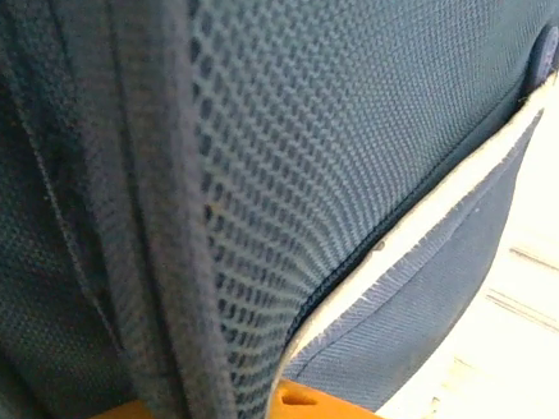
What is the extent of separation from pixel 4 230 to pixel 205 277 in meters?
0.030

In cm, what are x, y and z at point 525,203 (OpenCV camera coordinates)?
(33.9, -0.8, 73.1)

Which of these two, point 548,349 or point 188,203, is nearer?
point 188,203

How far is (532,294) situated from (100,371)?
2.460 ft

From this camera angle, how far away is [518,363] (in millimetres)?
723

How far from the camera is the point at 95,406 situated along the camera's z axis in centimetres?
8.1

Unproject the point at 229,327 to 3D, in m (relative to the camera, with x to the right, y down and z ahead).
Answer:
(-0.006, 0.014, 0.057)

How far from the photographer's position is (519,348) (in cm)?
72.4

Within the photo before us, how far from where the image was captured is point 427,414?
762mm

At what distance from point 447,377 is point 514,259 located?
20.1 cm

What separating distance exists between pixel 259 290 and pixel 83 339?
31 mm

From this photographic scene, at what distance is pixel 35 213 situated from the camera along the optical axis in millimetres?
62

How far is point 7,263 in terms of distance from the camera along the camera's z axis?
0.065 metres

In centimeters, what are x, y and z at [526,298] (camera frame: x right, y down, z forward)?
(33.8, 12.3, 72.3)

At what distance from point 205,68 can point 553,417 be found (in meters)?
0.804

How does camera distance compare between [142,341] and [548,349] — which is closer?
[142,341]

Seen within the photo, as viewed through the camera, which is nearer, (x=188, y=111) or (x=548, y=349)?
(x=188, y=111)

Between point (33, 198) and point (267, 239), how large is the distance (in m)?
0.030

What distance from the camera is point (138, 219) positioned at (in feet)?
0.166

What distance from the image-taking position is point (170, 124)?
0.150 feet

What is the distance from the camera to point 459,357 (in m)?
0.767
